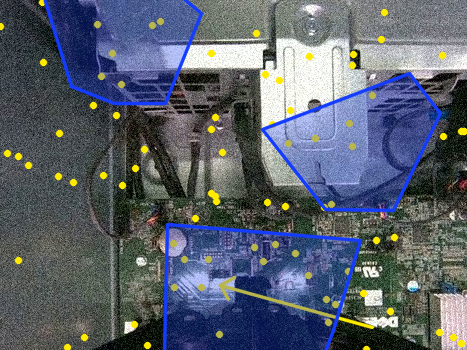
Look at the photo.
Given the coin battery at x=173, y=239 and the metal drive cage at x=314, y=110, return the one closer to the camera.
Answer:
the metal drive cage
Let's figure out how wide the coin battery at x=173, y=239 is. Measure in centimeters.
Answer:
2.0 centimeters
